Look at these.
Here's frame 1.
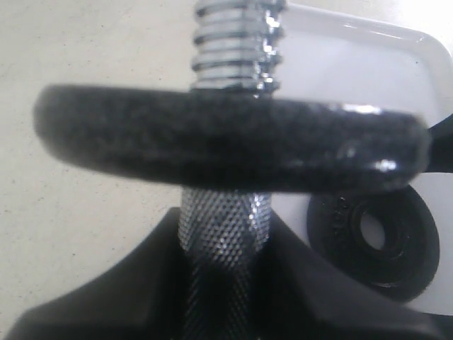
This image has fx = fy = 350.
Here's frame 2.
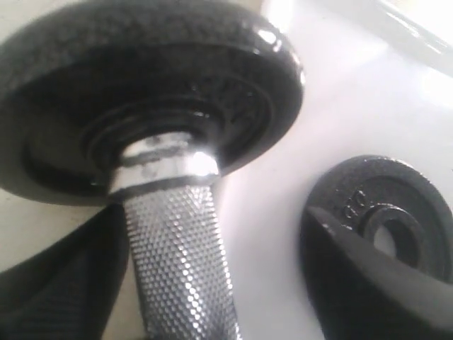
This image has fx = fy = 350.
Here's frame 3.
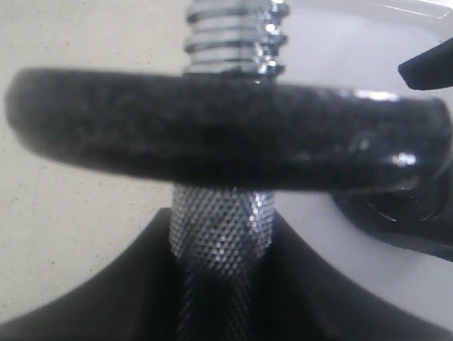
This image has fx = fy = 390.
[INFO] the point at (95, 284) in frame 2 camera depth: 0.081 m
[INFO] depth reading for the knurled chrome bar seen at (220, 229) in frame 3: 0.085 m
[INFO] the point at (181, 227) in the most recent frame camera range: 0.088 m
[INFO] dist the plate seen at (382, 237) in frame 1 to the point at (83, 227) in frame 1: 0.194 m
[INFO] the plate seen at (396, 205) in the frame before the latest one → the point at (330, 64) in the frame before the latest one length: 0.082 m
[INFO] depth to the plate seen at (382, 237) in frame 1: 0.236 m
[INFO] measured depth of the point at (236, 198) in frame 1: 0.084 m
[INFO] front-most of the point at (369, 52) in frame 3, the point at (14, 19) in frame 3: the point at (14, 19) in frame 3
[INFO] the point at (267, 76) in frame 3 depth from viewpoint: 0.085 m
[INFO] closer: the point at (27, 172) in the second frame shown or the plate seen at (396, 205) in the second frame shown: the point at (27, 172) in the second frame shown
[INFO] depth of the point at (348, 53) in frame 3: 0.296 m
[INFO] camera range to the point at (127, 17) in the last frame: 0.272 m
